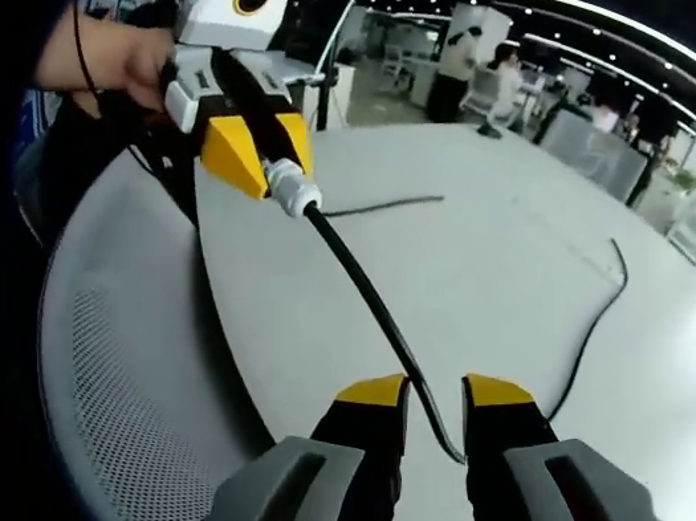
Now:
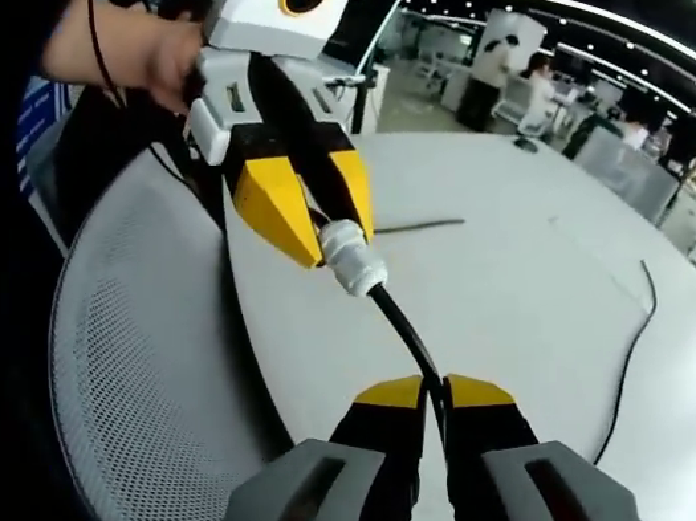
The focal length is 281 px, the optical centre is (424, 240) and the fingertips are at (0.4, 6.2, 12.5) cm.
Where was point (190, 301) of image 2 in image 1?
[167, 292]
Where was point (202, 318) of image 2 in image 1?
[179, 312]
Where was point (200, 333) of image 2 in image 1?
[179, 327]
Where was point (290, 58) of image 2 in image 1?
[244, 50]
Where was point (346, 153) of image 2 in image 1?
[289, 115]
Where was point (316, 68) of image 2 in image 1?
[266, 57]
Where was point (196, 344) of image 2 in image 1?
[175, 338]
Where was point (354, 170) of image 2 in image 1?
[295, 126]
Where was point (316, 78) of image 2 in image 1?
[265, 64]
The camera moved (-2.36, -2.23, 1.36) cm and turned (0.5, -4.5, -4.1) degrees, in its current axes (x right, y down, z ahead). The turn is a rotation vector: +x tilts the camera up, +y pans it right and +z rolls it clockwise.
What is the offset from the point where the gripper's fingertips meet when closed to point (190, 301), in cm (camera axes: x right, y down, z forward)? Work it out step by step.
Same point in image 1: (167, 292)
Lens distortion: too large to triangulate
Depth: about 21.1 cm
Right of the camera: about -24.4 cm
Down from the camera: about 6.3 cm
From the fingertips = (right, down, depth) - fingertips = (-24.4, 6.3, 21.1) - (0.4, 6.2, 12.5) = (-24.8, 0.1, 8.6) cm
Between the fingers? no
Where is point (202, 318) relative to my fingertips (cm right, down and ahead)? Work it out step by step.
Same point in image 1: (179, 312)
Lens distortion: too large to triangulate
Depth: about 21.6 cm
Right of the camera: about -23.2 cm
Down from the camera: about 8.2 cm
From the fingertips = (right, down, depth) - fingertips = (-23.2, 8.2, 21.6) - (0.4, 6.2, 12.5) = (-23.6, 2.0, 9.1) cm
Between the fingers? no
